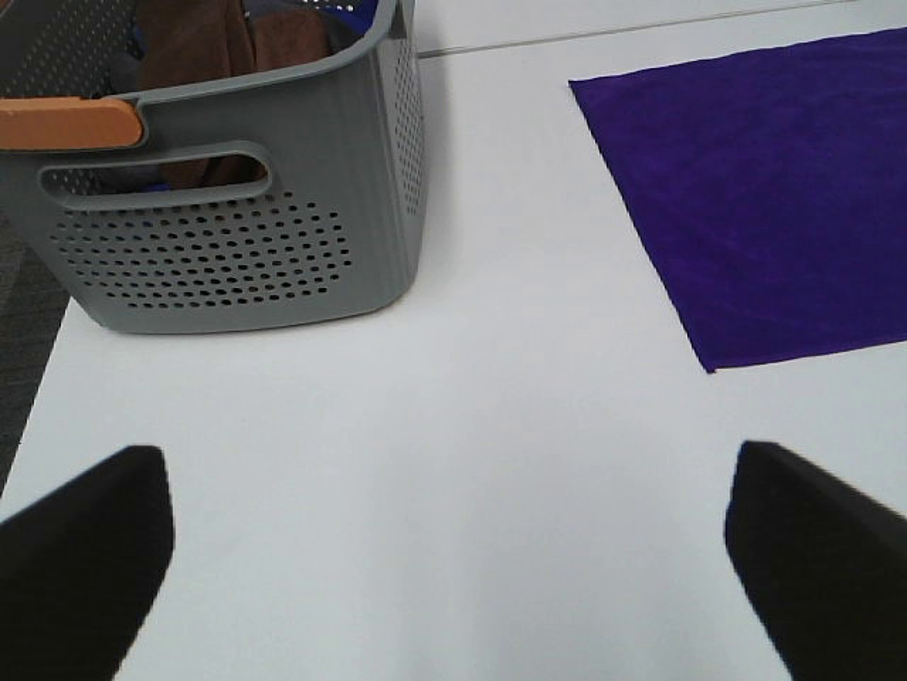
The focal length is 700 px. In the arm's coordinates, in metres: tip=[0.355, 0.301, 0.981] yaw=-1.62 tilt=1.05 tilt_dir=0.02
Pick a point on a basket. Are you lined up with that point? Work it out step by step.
Basket: pixel (243, 229)
Going straight down, the gripper lands: below the picture
Offset right in the picture ≈ -0.134 m
Offset up in the picture ≈ 0.234 m
Picture right, in the arm's axes = (cos(yaw), sin(yaw)) = (cos(-1.62), sin(-1.62)) = (-0.049, -0.999)
Picture up, in the arm's axes = (-sin(yaw), cos(yaw)) = (0.999, -0.049)
Move = offset right × picture right + offset up × picture up = -0.134 × (-0.049, -0.999) + 0.234 × (0.999, -0.049) = (0.240, 0.122) m
Target = tip + move = (0.355, 0.301) + (0.240, 0.122) = (0.595, 0.423) m
Length of the move = √(0.240² + 0.122²) = 0.269 m
Lined up (within 0.02 m)? 0.269 ≥ 0.02, so no
